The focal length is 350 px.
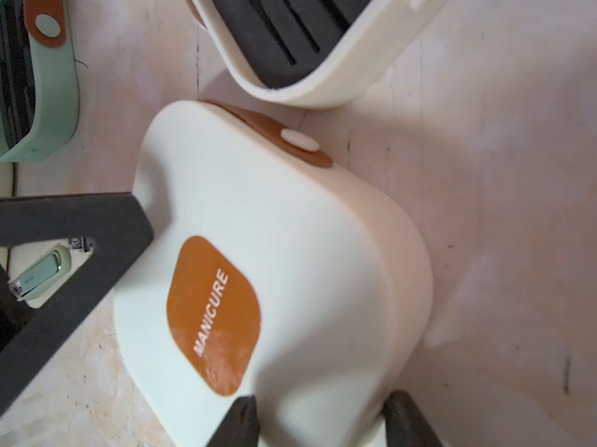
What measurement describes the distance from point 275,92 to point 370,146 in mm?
31

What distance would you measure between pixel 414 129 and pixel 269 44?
50mm

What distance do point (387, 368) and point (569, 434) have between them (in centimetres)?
4.5

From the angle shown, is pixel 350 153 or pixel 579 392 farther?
pixel 350 153

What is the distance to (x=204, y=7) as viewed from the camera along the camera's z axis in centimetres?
11.8

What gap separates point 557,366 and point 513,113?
56mm

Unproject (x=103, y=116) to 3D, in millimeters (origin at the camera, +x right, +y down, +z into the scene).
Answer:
(-110, -57, 206)

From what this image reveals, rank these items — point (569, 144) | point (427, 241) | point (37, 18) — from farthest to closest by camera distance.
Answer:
point (37, 18), point (427, 241), point (569, 144)

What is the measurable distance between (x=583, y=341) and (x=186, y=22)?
17.1 cm

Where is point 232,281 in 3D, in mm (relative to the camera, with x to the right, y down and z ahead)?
(-19, 16, 105)

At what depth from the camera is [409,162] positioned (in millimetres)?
95

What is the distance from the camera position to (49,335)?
0.102m

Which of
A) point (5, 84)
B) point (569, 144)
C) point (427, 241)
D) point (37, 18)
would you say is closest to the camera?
point (569, 144)

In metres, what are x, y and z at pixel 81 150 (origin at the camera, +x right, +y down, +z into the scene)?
(-0.134, -0.043, 0.226)

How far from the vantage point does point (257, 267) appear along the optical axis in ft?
0.322

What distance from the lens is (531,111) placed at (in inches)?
3.02

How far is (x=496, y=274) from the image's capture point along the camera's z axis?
0.277 feet

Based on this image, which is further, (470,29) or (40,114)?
(40,114)

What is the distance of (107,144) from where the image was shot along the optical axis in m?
0.205

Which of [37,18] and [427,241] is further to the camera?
[37,18]

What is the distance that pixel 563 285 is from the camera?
0.076 m

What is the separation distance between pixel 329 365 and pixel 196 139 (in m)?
0.073

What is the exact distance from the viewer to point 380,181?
101 mm
